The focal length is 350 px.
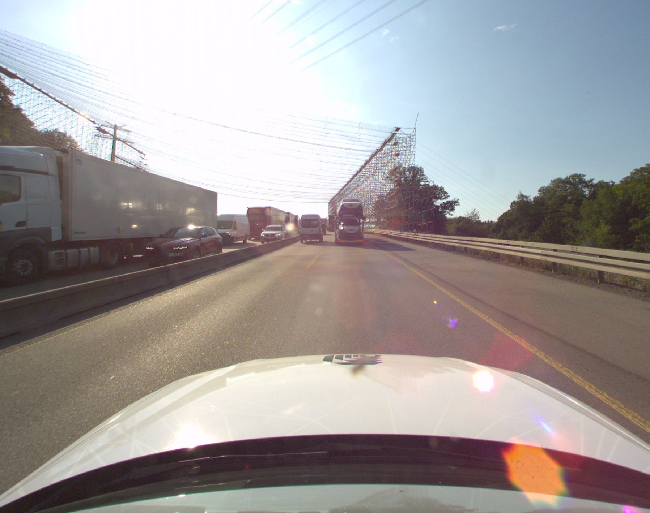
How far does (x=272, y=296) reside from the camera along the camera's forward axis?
7783mm

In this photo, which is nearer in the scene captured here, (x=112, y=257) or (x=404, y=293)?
(x=404, y=293)

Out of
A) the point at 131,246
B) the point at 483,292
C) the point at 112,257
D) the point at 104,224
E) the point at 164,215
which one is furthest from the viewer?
the point at 164,215

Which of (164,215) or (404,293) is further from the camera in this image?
(164,215)

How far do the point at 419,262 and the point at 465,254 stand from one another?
13.9 ft

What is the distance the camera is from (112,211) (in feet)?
44.6

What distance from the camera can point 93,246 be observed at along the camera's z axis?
13.2 metres

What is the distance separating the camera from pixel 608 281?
28.1ft

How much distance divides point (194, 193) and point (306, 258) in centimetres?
883

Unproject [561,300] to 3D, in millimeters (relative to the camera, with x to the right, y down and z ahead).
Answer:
(4665, 844, 6720)

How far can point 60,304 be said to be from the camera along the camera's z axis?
20.9 ft

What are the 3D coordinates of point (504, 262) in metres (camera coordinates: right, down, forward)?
(6.99, 0.22, 13.26)

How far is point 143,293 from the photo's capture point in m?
8.68

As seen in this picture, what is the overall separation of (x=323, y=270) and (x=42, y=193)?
28.2ft

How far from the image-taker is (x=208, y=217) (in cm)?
2336

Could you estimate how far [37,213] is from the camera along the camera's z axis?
10464mm

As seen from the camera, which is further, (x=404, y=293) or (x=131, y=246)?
(x=131, y=246)

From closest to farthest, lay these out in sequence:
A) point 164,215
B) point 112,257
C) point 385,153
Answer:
point 112,257
point 164,215
point 385,153

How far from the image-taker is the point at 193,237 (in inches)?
582

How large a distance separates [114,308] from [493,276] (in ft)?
30.3

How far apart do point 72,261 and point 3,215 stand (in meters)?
2.69

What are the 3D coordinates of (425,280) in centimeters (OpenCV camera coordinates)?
(276, 63, 943)

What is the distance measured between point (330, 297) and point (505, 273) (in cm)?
600
